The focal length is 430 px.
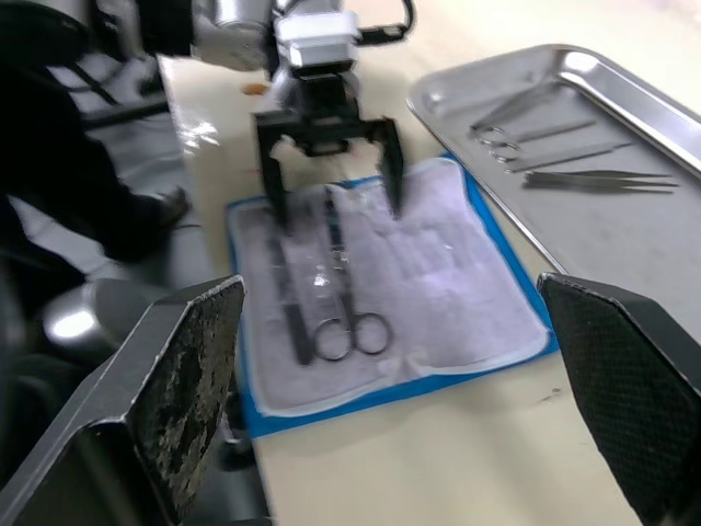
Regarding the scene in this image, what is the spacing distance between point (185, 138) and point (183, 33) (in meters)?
0.10

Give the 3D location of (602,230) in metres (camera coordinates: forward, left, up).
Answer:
(0.306, -0.181, 0.020)

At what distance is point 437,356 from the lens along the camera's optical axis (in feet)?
0.80

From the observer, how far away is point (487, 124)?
14.84 inches

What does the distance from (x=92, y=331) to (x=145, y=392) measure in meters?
0.34

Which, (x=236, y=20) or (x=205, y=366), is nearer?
(x=205, y=366)

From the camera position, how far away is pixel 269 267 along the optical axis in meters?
0.28

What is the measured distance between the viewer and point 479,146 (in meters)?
0.36

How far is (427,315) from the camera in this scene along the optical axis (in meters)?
0.26

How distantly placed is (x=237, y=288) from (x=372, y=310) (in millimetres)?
170

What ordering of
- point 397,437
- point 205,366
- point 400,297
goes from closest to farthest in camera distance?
point 205,366, point 397,437, point 400,297

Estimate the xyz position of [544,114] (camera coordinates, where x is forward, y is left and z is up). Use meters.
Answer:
(0.388, -0.176, 0.131)

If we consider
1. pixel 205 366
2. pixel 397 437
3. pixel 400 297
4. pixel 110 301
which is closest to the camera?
pixel 205 366

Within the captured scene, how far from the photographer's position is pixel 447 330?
25.3 centimetres

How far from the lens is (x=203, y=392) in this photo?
75 millimetres

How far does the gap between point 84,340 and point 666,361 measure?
0.38m

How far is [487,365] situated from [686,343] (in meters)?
0.18

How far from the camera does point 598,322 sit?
0.08 meters

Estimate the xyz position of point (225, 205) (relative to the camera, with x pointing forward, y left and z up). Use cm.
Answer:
(32.6, 9.6, 4.0)

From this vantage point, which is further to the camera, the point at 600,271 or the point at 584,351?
the point at 600,271

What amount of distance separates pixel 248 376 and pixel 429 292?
11.9 centimetres

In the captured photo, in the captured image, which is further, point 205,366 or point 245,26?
point 245,26

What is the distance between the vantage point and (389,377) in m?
0.23
